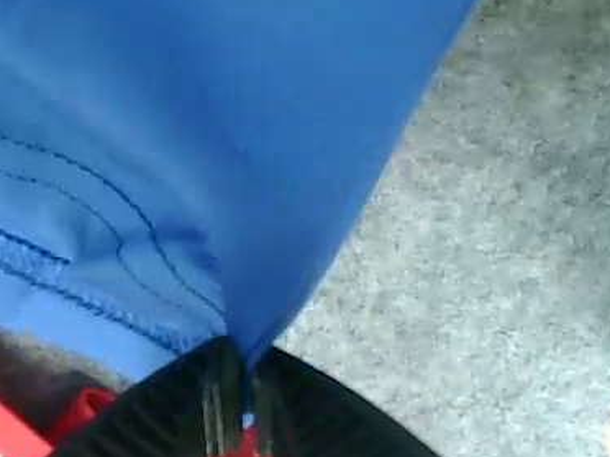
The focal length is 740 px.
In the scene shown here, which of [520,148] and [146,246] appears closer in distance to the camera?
[146,246]

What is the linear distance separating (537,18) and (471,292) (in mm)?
68

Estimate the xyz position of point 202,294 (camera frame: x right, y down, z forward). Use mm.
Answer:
(-20, 13, 146)

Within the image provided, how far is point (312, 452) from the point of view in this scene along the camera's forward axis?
0.10 meters

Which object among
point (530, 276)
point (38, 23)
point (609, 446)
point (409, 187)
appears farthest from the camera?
point (609, 446)

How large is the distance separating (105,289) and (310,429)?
0.06 m

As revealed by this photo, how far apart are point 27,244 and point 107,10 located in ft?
0.15

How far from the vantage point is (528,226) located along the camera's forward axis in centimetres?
18.4

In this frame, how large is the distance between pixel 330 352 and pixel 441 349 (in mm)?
30

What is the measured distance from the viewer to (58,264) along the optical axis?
142 mm

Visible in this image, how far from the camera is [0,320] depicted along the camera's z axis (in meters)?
0.14

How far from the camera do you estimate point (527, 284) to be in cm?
19.2

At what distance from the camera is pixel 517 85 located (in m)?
0.17

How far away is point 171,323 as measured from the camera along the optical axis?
0.15 metres

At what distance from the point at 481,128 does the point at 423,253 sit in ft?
0.11

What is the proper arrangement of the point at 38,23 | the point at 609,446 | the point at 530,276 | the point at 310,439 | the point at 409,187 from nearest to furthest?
the point at 310,439
the point at 38,23
the point at 409,187
the point at 530,276
the point at 609,446

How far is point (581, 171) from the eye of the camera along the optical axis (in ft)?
0.59

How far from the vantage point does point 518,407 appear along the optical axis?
208 millimetres

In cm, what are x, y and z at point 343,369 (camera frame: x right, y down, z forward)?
(1.0, 3.6, 18.9)

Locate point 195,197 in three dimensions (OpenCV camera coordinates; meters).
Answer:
(-0.021, -0.006, 0.140)

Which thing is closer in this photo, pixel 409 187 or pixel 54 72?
pixel 54 72

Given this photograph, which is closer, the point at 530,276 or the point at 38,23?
the point at 38,23

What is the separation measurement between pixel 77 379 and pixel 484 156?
0.11 meters
